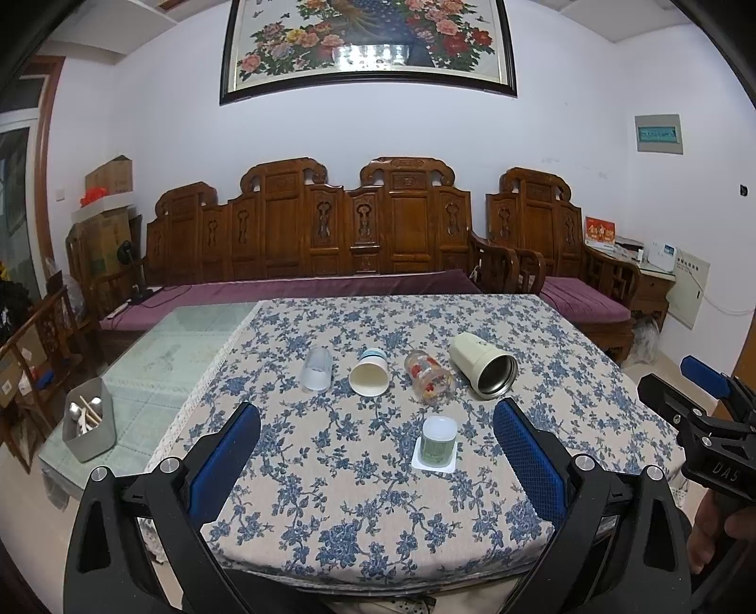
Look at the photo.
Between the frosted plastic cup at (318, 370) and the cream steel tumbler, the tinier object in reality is the frosted plastic cup.
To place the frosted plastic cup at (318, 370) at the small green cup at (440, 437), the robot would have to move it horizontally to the right in the image.
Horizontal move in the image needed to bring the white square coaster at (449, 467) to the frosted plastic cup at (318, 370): left.
